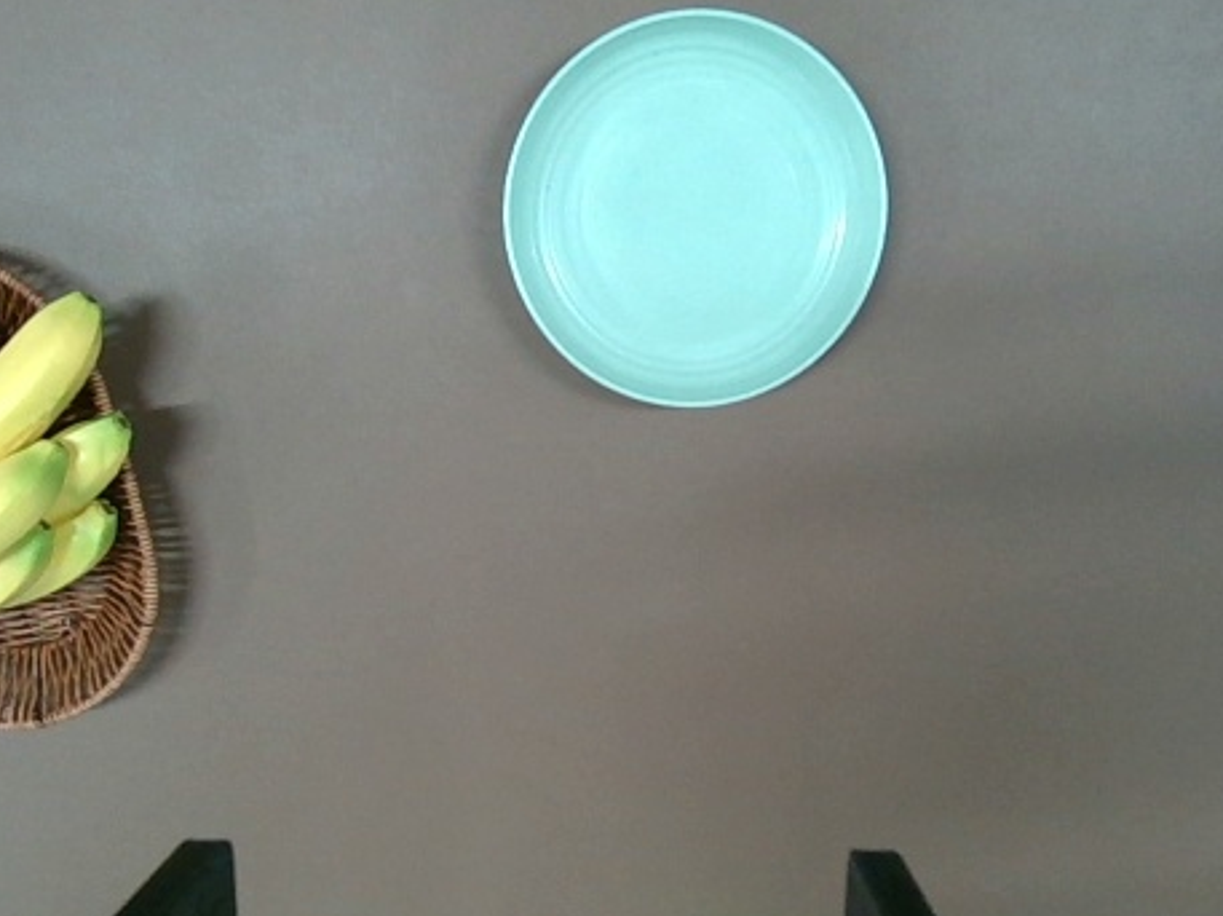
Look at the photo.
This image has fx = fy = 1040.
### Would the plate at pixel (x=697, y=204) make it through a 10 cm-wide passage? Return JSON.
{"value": false}

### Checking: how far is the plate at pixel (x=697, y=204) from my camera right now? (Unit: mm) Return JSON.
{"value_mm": 555}

